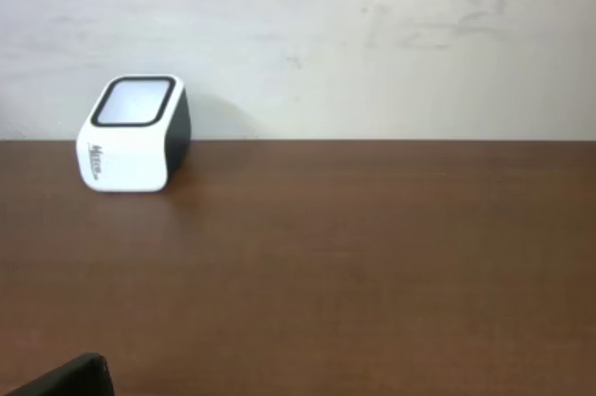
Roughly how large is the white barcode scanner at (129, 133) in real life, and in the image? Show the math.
Physical span ≈ 11.2 cm
Edge pixels: (79, 133), (189, 133)
Apparent span = 189 - 79 = 110 px
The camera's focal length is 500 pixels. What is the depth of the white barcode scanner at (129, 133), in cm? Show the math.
Depth = focal length * physical span / apparent span = 500 * 11.2 / 110 = 50.9 cm
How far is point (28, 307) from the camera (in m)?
0.366
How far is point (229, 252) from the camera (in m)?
0.423
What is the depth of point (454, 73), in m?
0.585
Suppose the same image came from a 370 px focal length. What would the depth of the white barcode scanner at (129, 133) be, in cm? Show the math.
Depth = focal length * physical span / apparent span = 370 * 11.2 / 110 = 37.7 cm
